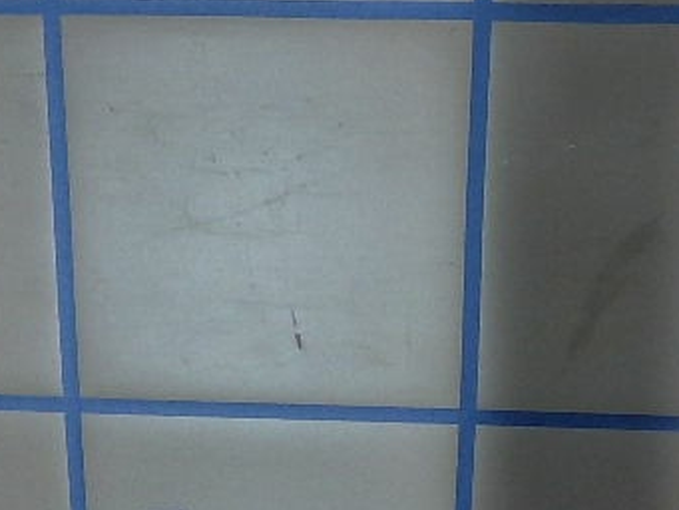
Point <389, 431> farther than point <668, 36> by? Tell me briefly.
The gap is 7.5cm.
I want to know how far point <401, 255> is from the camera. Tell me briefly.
Close to 53.5cm.
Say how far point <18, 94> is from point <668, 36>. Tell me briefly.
~36.4cm
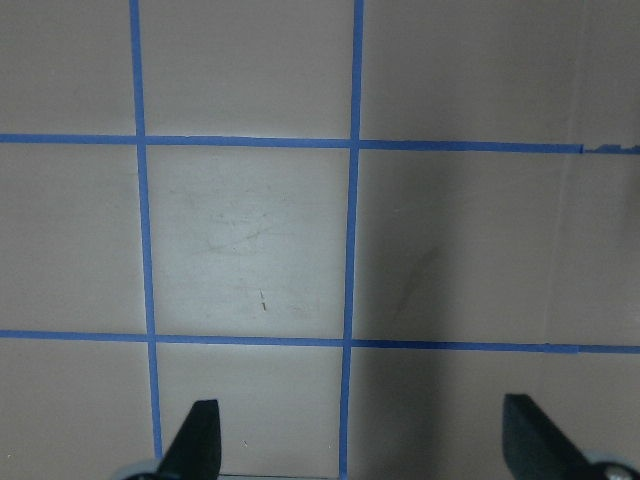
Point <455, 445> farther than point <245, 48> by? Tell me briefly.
The gap is 9.4cm.
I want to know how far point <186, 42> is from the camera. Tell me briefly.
Close to 49.9cm.
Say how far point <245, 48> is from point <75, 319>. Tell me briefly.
~37.9cm
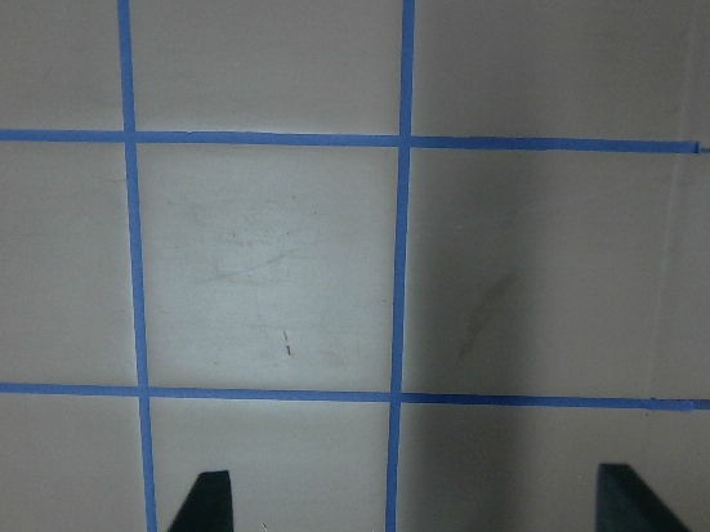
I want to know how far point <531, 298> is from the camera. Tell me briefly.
Close to 54.3cm.
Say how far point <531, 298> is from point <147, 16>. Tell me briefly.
~41.3cm
